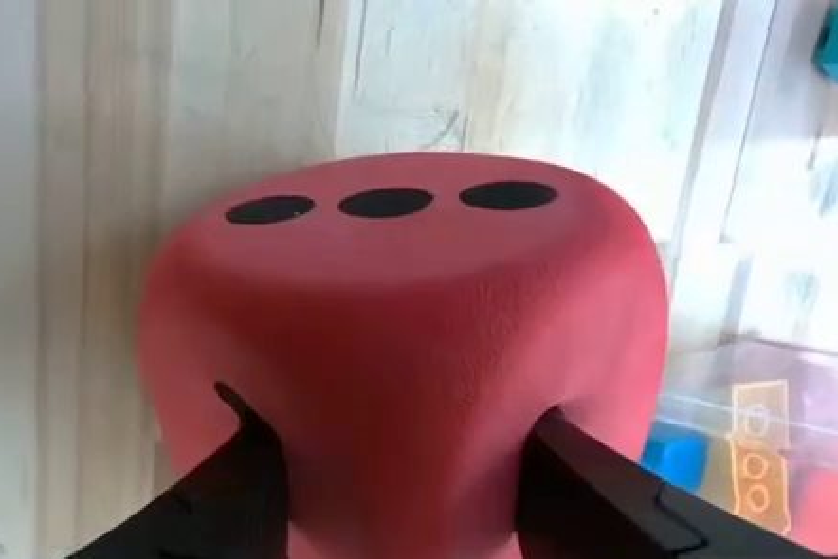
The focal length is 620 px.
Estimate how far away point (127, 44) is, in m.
0.119
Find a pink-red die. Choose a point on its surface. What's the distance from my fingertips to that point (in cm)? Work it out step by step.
Where the fingertips would meet: pixel (409, 443), depth ≈ 10.9 cm
Pink-red die: pixel (399, 360), depth ≈ 7.7 cm
Ahead = object depth - fingertip depth = 7.7 - 10.9 = -3.2 cm
Right of the fingertips ≈ -0.4 cm
Down from the fingertips ≈ -1.6 cm
Straight-line distance = sqrt(ahead^2 + right^2 + down^2) = sqrt((-3.2)^2 + (-0.4)^2 + (-1.6)^2) = 3.6 cm
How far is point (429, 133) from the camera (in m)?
0.165
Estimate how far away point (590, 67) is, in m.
0.192
